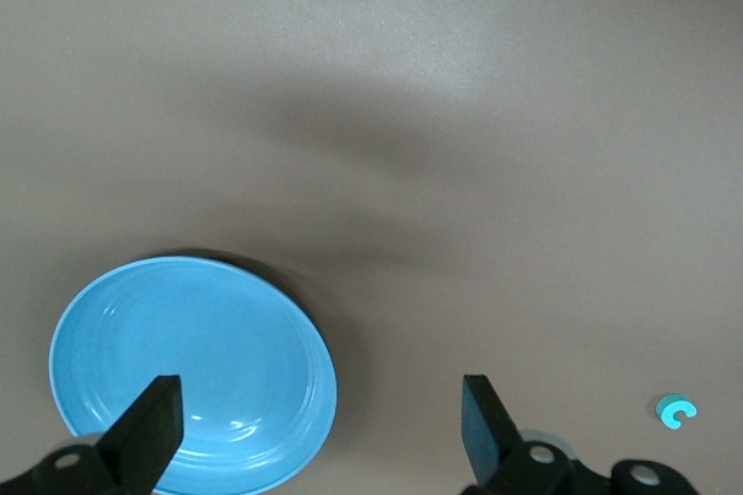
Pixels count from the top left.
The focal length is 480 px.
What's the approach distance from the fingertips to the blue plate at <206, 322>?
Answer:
About 17 centimeters along the axis.
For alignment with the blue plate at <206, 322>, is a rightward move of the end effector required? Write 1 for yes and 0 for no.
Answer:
0
